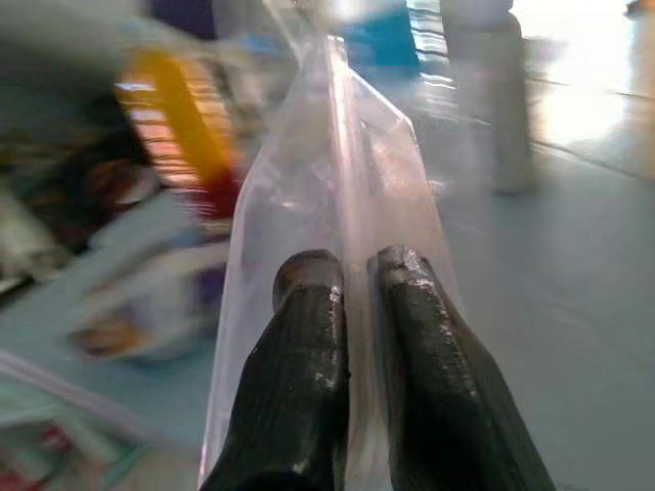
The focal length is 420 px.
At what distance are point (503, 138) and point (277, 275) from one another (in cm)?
24.2

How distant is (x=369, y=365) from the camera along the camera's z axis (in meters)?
0.077

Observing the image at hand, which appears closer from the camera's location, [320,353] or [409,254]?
[320,353]

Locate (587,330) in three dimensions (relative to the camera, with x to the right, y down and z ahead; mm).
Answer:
(120, 41, 190)

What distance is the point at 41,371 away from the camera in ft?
1.128

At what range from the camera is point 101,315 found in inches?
12.17

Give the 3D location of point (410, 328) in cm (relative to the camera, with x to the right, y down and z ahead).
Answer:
(1.3, 1.4, 6.7)

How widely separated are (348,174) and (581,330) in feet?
0.497

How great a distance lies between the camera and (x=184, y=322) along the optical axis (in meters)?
0.262

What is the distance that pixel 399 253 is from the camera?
86mm

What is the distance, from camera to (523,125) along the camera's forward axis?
268mm

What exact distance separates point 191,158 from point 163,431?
21.8 centimetres

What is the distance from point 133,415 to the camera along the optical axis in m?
0.254

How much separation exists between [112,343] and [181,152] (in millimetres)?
164

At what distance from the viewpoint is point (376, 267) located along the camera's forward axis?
0.088 m

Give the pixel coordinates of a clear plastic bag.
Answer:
(338, 153)
